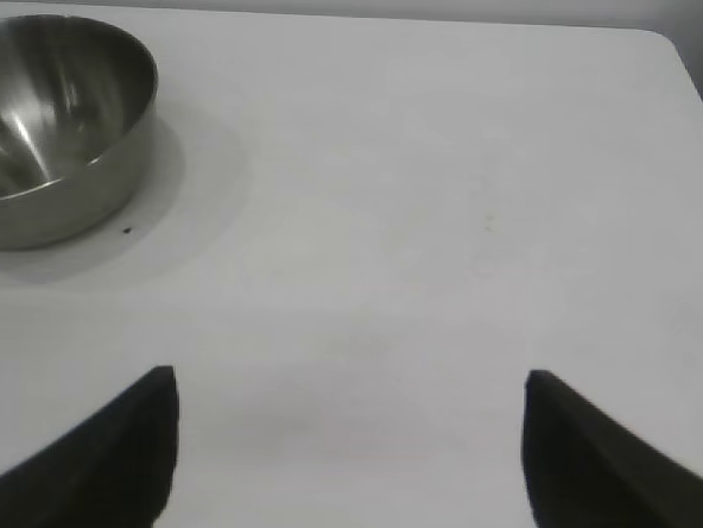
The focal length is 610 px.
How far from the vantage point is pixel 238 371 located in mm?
373

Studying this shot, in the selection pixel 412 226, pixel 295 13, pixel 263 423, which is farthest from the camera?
pixel 295 13

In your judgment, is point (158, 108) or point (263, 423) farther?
point (158, 108)

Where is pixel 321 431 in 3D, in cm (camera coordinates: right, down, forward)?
(-1.7, 9.5, 35.0)

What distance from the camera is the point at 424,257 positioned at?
432 millimetres

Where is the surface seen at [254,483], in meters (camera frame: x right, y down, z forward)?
(-0.052, 0.117, 0.331)

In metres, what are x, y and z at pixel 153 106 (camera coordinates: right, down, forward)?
(-0.136, -0.108, 0.420)

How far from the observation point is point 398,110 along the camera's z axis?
0.541 meters

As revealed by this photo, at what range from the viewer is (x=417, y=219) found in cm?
45.7

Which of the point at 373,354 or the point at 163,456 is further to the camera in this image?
the point at 373,354

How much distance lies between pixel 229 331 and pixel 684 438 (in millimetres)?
276

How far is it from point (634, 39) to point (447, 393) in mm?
460

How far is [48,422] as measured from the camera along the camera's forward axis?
0.352 m

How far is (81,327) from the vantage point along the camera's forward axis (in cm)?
39.3

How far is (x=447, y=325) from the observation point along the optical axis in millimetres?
396

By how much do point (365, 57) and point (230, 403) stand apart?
0.377m

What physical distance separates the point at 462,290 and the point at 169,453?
31.9 cm

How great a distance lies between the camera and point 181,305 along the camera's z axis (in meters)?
0.404

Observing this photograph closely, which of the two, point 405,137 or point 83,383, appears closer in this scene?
point 83,383

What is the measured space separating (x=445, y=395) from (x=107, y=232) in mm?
267

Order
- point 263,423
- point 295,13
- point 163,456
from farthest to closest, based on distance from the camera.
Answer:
point 295,13 > point 263,423 > point 163,456

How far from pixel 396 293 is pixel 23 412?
0.771ft

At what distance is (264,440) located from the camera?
1.135 ft
